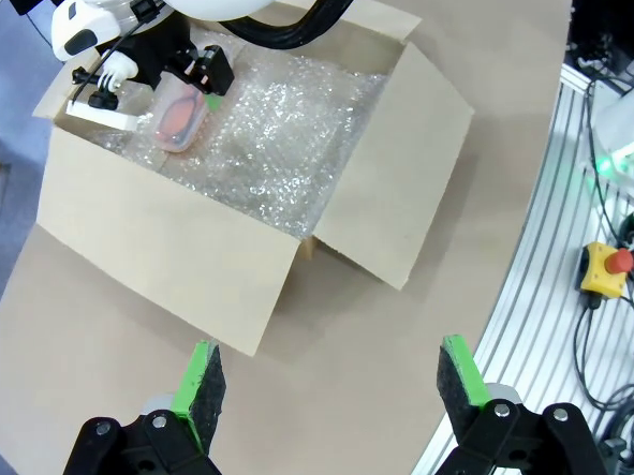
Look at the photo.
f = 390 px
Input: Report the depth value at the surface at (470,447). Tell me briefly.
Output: The surface at (470,447) sits 3.1 inches from the camera.
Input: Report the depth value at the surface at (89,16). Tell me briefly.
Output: The surface at (89,16) sits 9.7 inches from the camera.
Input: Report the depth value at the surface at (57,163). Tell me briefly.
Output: The surface at (57,163) sits 15.3 inches from the camera.
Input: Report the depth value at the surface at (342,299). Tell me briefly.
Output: The surface at (342,299) sits 16.8 inches from the camera.
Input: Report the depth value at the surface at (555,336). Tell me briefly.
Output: The surface at (555,336) sits 21.6 inches from the camera.
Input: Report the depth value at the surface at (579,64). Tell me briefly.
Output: The surface at (579,64) sits 60.0 inches from the camera.
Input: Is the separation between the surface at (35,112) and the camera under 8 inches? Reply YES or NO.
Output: NO
